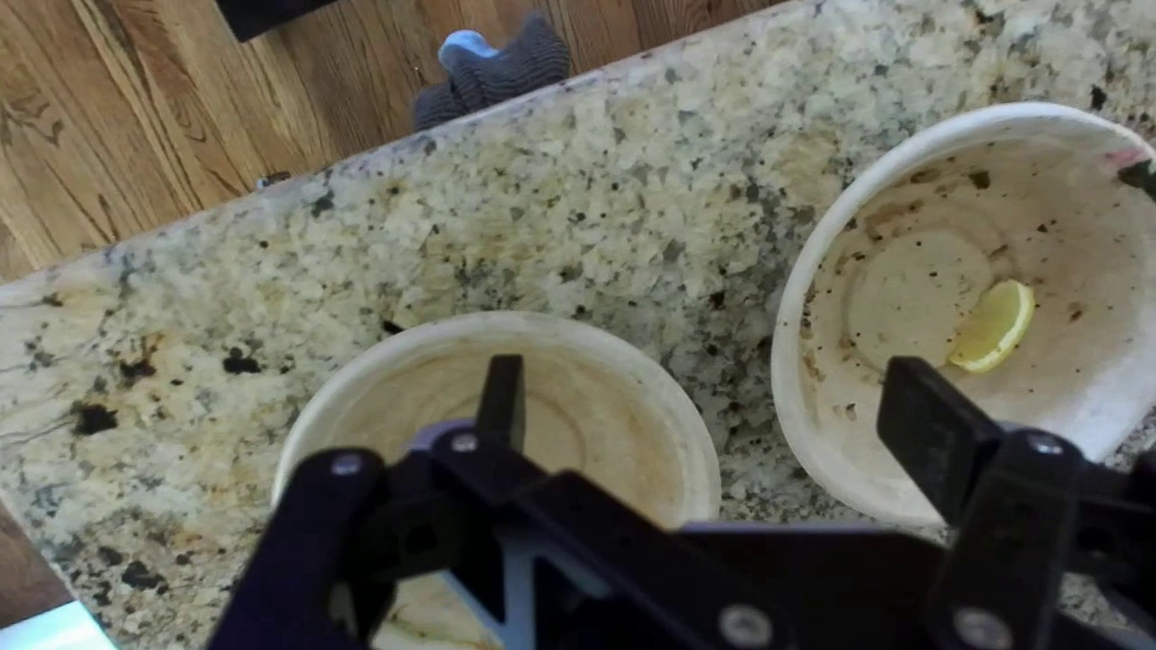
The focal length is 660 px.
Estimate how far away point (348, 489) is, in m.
0.101
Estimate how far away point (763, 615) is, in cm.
7.0
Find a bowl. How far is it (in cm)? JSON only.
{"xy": [1013, 192], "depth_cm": 33.7}
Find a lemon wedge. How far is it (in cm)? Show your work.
Position in the image: (989, 335)
Edge pixels: (964, 368), (1025, 285)
Span in the image = √((1025 − 964)² + (368 − 285)²) = 103 px
True span ≈ 5.2 cm
Distance = focal length × true span ÷ span in the image = 660 × 5.2 ÷ 103 = 33.3 cm
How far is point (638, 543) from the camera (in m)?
0.084
